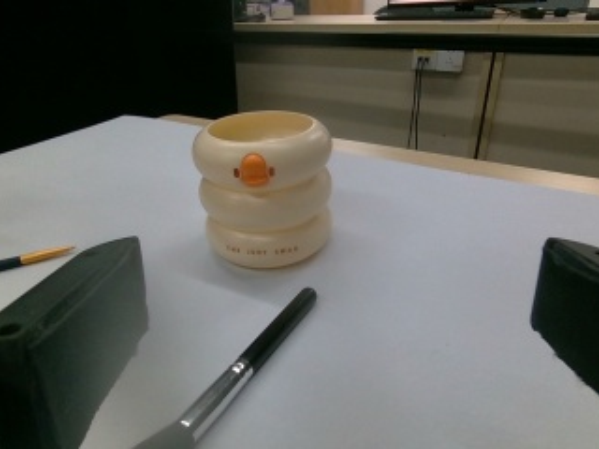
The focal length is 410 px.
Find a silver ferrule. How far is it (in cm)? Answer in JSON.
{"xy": [214, 401], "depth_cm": 20.0}
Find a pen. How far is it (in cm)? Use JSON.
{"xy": [279, 328], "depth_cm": 24.2}
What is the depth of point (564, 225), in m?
0.349
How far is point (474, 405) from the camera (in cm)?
20.2
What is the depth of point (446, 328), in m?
0.249
